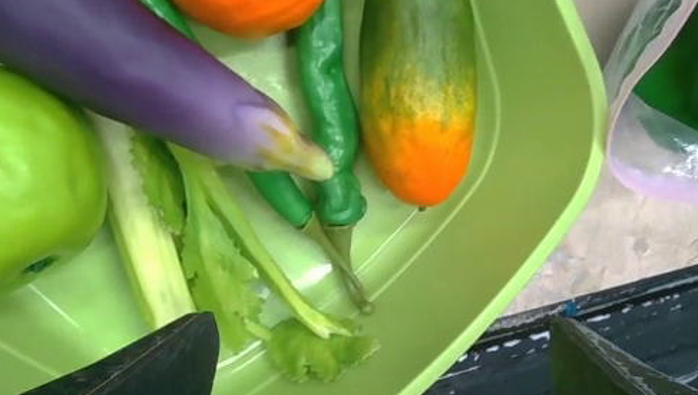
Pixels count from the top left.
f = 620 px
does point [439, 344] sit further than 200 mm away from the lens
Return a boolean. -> True
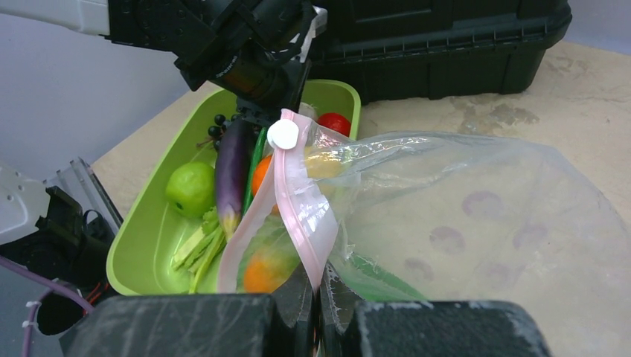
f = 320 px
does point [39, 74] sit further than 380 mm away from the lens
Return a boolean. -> True
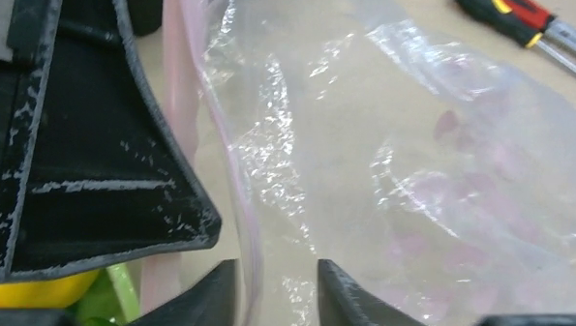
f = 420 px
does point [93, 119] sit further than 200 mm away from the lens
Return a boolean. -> False
